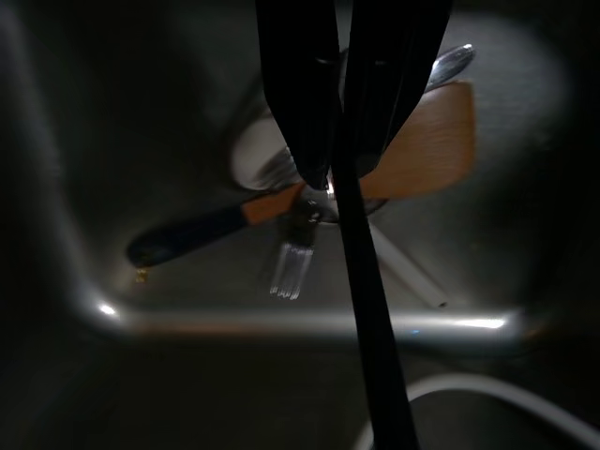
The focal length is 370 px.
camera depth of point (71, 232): 28.3cm
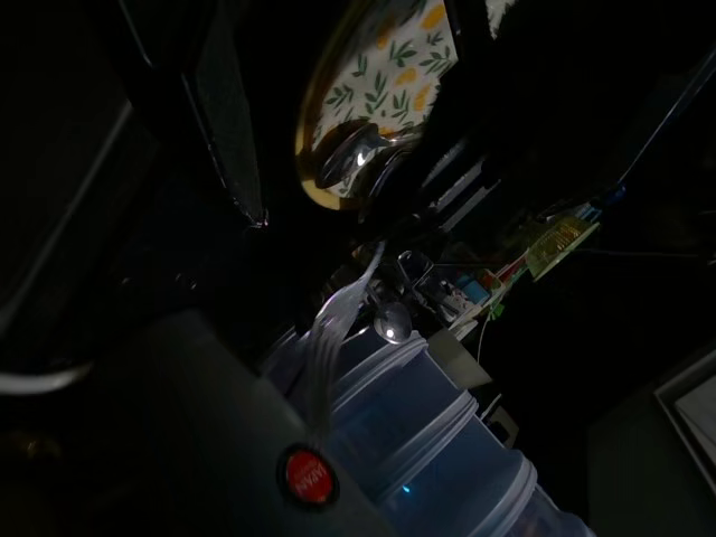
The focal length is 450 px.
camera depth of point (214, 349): 34.3cm
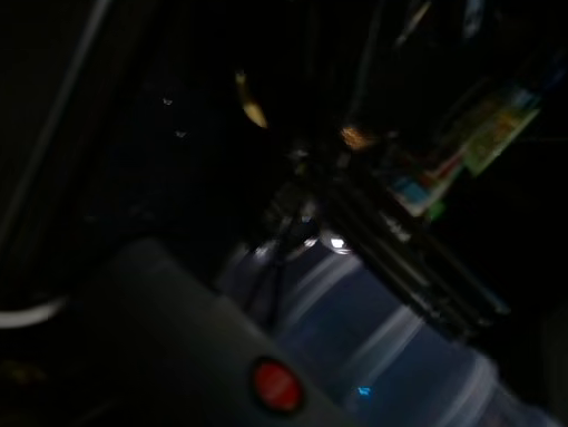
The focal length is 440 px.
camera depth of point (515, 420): 49.6cm
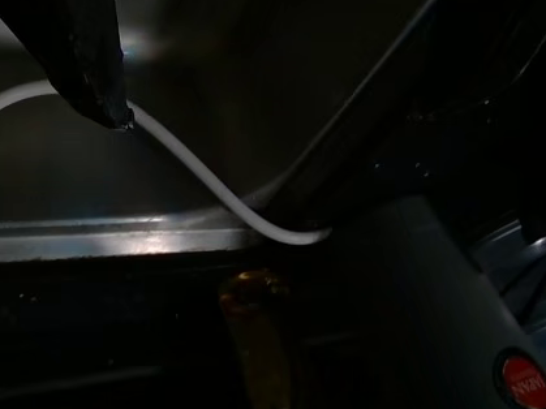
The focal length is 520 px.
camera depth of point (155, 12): 45.5cm
